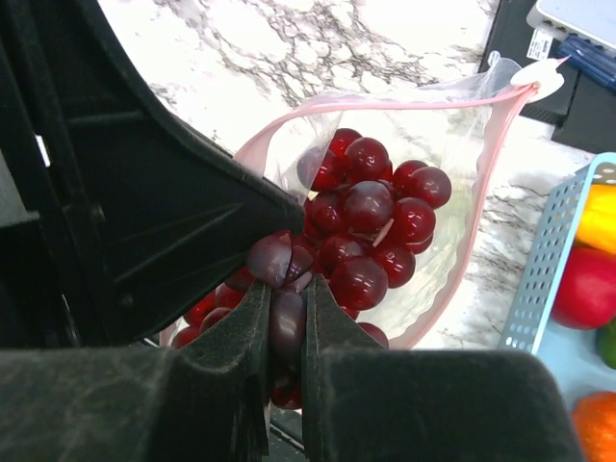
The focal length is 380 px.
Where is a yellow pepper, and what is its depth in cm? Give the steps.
Pixel: (595, 233)
Edge pixels: (595, 185), (595, 247)
Size in the image = 247 − 185 = 62 px
Physical size ≈ 6.2 cm
Distance = focal length × physical size / size in the image = 380 × 6.2 / 62 = 38.0 cm
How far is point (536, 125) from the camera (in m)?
0.432
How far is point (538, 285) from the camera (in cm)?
36.0
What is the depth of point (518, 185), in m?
0.424
